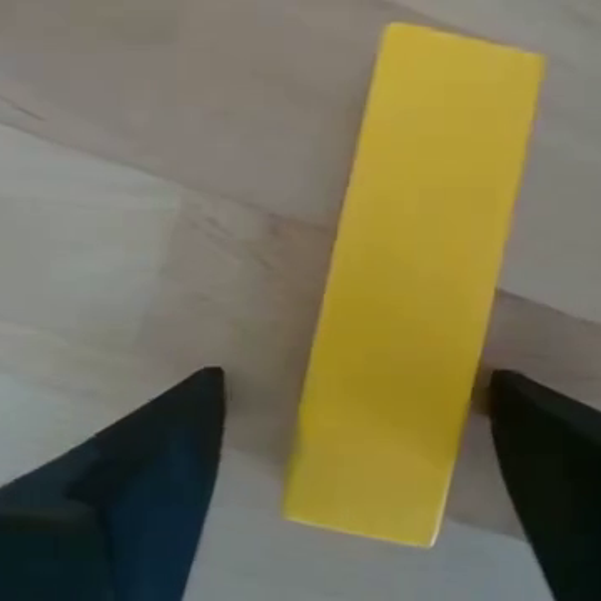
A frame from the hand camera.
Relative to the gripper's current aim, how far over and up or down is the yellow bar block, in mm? right: 7; up: 27
